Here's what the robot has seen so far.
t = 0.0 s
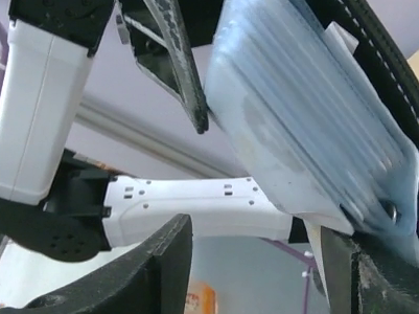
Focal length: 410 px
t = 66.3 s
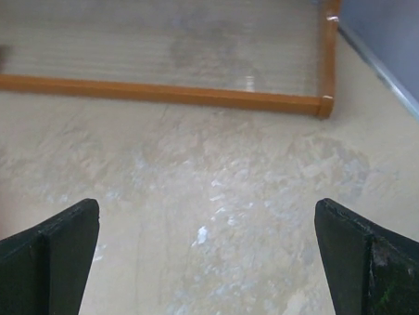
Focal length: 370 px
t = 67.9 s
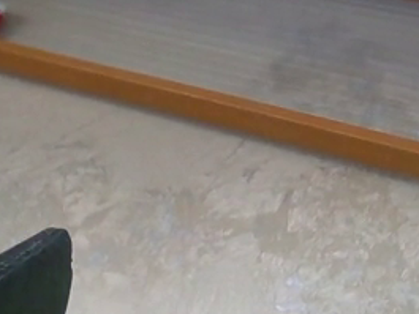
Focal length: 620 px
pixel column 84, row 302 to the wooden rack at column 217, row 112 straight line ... 14 cm
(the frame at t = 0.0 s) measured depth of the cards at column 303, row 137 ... 10 cm
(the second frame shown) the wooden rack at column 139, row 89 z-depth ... 38 cm
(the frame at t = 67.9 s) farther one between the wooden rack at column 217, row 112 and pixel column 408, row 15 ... pixel column 408, row 15
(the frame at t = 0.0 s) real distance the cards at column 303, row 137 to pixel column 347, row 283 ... 4 cm
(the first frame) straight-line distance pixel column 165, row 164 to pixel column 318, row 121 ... 72 cm
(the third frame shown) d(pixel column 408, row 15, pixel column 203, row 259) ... 25 cm
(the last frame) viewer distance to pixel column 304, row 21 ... 46 cm
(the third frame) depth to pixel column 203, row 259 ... 32 cm
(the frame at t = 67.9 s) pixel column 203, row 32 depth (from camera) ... 46 cm
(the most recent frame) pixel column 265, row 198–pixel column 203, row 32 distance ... 16 cm
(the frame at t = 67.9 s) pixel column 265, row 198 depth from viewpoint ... 35 cm
